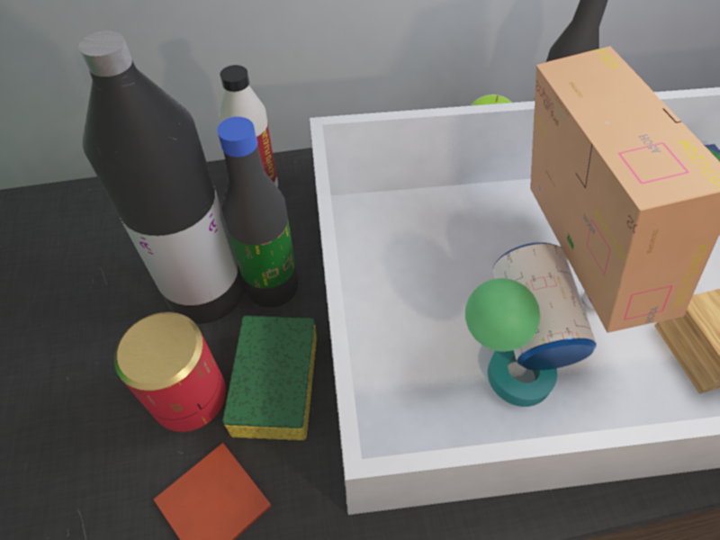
camera proximity the tile located at <212, 499> vs the spot at <389, 231>	the tile located at <212, 499>
Euclidean distance the tile located at <212, 499> to the bottle located at <158, 183>	28 cm
distance to the spot at <580, 391> minus distance to the spot at <476, 336>	7 cm
the spot at <476, 336> distance from the can located at <171, 371>	26 cm
the spot at <291, 297> vs the can located at <171, 371> nearer	the can located at <171, 371>
farthest of the bottle located at <158, 183> and the spot at <291, 321>	the spot at <291, 321>
estimated depth of the spot at <226, 302>	59 cm
the spot at <476, 181> z distance from camera	72 cm
